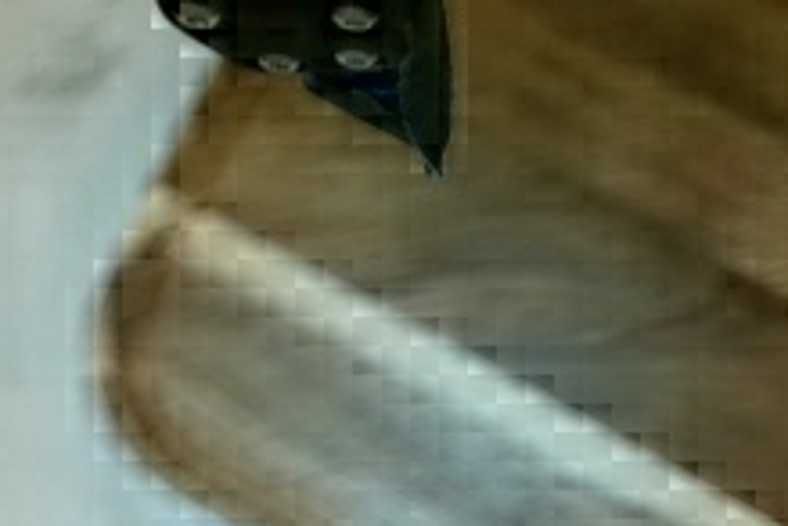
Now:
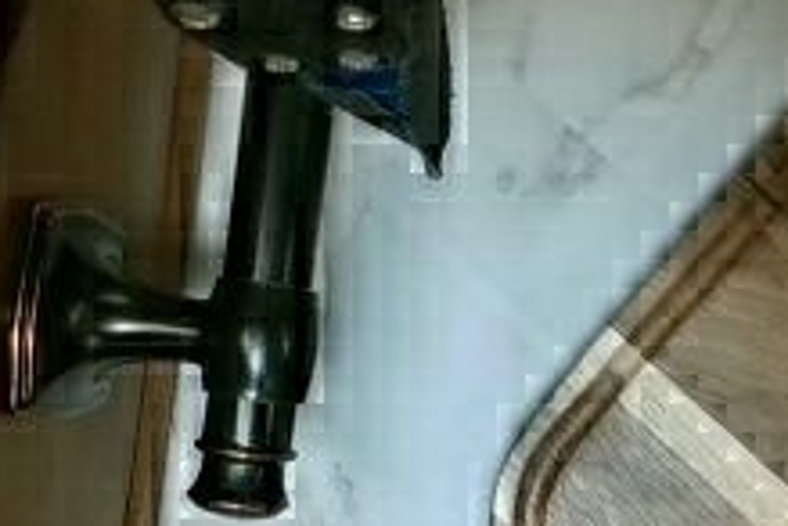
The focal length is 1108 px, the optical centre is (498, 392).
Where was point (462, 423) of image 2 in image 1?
[50, 306]
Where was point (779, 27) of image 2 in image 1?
out of view
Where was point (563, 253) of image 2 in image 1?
[101, 135]
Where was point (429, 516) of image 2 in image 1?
[42, 397]
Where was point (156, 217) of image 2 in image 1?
out of view
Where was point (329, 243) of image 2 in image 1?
out of view
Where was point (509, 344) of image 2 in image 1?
[74, 225]
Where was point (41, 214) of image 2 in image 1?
out of view
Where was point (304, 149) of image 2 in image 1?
out of view
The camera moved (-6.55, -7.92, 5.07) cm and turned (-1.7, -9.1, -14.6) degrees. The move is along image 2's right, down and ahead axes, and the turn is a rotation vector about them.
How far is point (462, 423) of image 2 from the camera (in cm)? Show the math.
In image 1: (50, 306)
Lens distortion: small
With the camera's turn undone = (50, 306) rotated by (1.7, 9.1, 14.6) degrees = (279, 194)
Parallax in y = 194 - 423 = -229 px
Pixels from centre = 194 - 392 = -198 px
Depth = (focal length * move down - pixels from centre * move ahead) / parallax = (1108 * (-7.92) - (-198) * 5.07) / (-229) = (-8775.36 - (-1003.86)) / (-229) = -7771.5 / (-229) = 33.9 cm
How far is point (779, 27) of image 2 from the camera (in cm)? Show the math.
In image 1: out of view, so can't triangulate
Estimated depth ≈ 32.9 cm
